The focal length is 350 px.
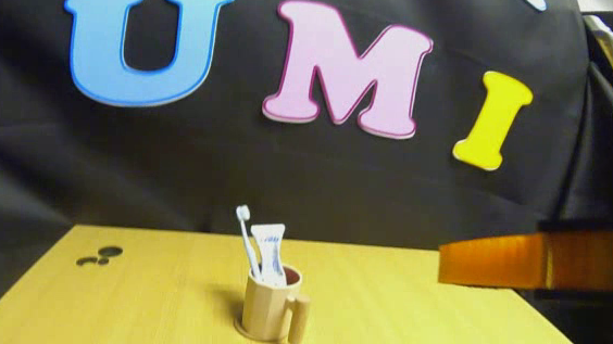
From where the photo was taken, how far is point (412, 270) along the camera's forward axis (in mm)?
791

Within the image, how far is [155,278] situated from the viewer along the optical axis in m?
0.55

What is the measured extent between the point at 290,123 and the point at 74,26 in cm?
51.4

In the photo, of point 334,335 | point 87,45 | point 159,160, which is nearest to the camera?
point 334,335

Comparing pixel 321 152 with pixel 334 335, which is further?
pixel 321 152

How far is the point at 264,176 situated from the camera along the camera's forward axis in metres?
0.77

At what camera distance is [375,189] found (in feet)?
2.72

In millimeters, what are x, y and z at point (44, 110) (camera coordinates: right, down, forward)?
(-531, -192, 581)

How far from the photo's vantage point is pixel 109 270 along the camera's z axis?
0.54 m

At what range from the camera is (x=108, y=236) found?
0.69 metres

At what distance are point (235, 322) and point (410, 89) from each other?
657 millimetres

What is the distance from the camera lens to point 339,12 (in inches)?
26.54

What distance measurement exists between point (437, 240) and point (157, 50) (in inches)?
33.70

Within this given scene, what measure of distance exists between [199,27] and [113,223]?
538mm

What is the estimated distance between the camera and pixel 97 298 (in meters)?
0.45

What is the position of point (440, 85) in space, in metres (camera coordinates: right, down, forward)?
(0.318, -0.248, 0.767)

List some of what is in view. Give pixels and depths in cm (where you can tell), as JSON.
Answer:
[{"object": "white toothbrush", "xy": [242, 217]}, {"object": "beige cup", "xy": [267, 305], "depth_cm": 42.4}]

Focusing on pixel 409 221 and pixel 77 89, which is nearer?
pixel 77 89
